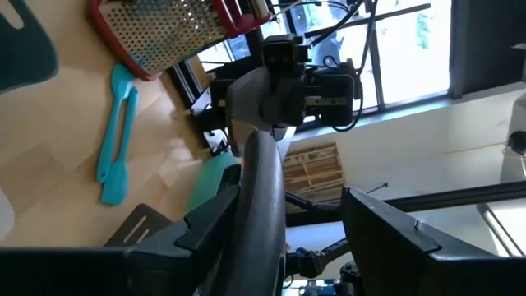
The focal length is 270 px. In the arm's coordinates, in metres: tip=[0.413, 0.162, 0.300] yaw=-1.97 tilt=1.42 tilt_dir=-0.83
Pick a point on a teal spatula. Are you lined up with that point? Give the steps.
Teal spatula: pixel (116, 183)
Where the gripper would land, going straight down: left of the image
Offset right in the image ≈ 0.126 m
Offset up in the image ≈ 0.172 m
Image right, in the arm's axes = (cos(yaw), sin(yaw)) = (cos(-1.97), sin(-1.97)) = (-0.389, -0.921)
Image up, in the arm's axes = (-sin(yaw), cos(yaw)) = (0.921, -0.389)
Move = offset right × image right + offset up × image up = 0.126 × (-0.389, -0.921) + 0.172 × (0.921, -0.389) = (0.109, -0.183) m
Goal = tip + move = (0.413, 0.162) + (0.109, -0.183) = (0.522, -0.021) m
Distance to move = √(0.109² + (-0.183)²) = 0.213 m
Lined up (within 0.02 m)? 0.213 ≥ 0.02, so no
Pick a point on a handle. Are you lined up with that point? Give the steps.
Handle: pixel (134, 94)
Where the gripper would land, going straight down: left of the image
Offset right in the image ≈ 0.074 m
Offset up in the image ≈ 0.328 m
Image right, in the arm's axes = (cos(yaw), sin(yaw)) = (cos(-1.97), sin(-1.97)) = (-0.389, -0.921)
Image up, in the arm's axes = (-sin(yaw), cos(yaw)) = (0.921, -0.389)
Move = offset right × image right + offset up × image up = 0.074 × (-0.389, -0.921) + 0.328 × (0.921, -0.389) = (0.273, -0.196) m
Goal = tip + move = (0.413, 0.162) + (0.273, -0.196) = (0.686, -0.034) m
Distance to move = √(0.273² + (-0.196)²) = 0.336 m
Lined up (within 0.02 m)? 0.336 ≥ 0.02, so no
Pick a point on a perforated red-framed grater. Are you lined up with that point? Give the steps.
Perforated red-framed grater: pixel (156, 31)
Where the gripper would land, going straight down: left of the image
Offset right in the image ≈ 0.008 m
Offset up in the image ≈ 0.367 m
Image right, in the arm's axes = (cos(yaw), sin(yaw)) = (cos(-1.97), sin(-1.97)) = (-0.389, -0.921)
Image up, in the arm's axes = (-sin(yaw), cos(yaw)) = (0.921, -0.389)
Move = offset right × image right + offset up × image up = 0.008 × (-0.389, -0.921) + 0.367 × (0.921, -0.389) = (0.335, -0.150) m
Goal = tip + move = (0.413, 0.162) + (0.335, -0.150) = (0.748, 0.012) m
Distance to move = √(0.335² + (-0.150)²) = 0.367 m
Lined up (within 0.02 m)? 0.367 ≥ 0.02, so no
